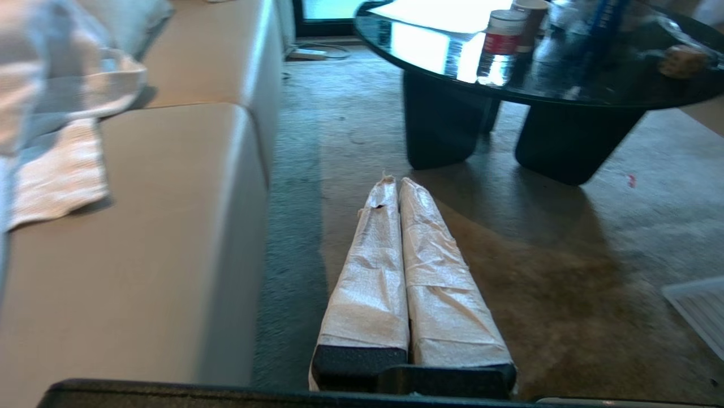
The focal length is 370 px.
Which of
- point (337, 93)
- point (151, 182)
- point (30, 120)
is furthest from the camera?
point (337, 93)

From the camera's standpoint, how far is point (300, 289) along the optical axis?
87.8 centimetres

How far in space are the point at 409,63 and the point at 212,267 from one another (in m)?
0.594

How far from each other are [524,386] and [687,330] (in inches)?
16.40

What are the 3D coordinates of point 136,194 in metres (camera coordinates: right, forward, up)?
(-0.281, 0.461, 0.022)

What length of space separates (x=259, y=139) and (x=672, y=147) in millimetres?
1463

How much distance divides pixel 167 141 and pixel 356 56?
1.544 metres

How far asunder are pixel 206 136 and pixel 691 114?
1.870 metres

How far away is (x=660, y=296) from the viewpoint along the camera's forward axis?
862mm

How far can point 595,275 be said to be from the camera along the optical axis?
909mm

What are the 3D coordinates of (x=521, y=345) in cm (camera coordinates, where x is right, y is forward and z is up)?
(34.6, 78.3, -28.5)

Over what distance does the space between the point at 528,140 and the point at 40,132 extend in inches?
46.86

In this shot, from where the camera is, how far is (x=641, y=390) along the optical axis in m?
0.716

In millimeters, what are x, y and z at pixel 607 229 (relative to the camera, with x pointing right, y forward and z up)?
(691, 1019, -50)

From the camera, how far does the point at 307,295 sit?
0.868m

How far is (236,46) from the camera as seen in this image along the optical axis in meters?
0.848

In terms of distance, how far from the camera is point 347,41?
6.683ft

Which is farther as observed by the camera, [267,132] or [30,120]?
[267,132]

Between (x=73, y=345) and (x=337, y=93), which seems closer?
(x=73, y=345)

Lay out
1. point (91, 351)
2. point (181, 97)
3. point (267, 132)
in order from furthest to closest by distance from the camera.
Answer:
1. point (267, 132)
2. point (181, 97)
3. point (91, 351)

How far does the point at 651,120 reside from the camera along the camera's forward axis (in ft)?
4.748

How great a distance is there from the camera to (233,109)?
0.665m

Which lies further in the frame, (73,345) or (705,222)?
(705,222)
